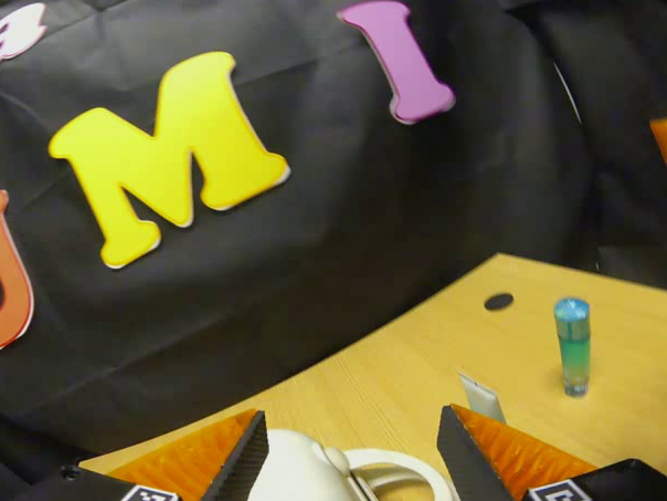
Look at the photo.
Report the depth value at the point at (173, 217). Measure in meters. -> 0.498 m
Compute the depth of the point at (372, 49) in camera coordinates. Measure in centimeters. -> 53.7 cm
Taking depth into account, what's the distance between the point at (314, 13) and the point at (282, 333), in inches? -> 25.8 in
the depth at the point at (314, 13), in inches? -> 19.9 in
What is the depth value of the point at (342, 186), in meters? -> 0.561 m
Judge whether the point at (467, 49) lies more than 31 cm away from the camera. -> yep
